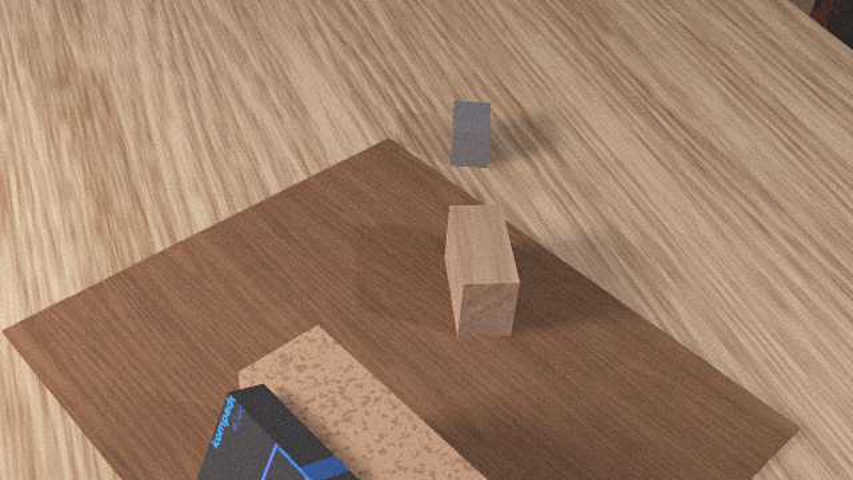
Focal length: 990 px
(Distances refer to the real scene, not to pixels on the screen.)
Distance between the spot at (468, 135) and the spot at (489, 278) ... 5.8 in
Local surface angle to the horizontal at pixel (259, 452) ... 65°
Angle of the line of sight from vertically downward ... 48°
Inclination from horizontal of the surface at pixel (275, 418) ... 25°
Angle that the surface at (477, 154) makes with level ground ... 90°
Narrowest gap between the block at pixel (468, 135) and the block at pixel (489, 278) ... 3.4 in
